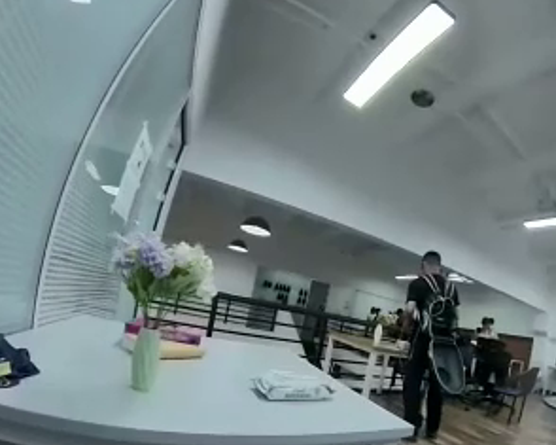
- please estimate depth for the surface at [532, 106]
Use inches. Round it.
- Close to 99 inches.
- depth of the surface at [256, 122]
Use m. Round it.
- The surface at [256, 122] sits about 3.65 metres away.
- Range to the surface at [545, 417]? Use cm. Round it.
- Its depth is about 227 centimetres.
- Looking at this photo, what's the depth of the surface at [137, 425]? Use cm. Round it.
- It's 38 centimetres away.
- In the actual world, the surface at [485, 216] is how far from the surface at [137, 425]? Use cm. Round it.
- Close to 576 centimetres.
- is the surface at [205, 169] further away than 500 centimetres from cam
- no
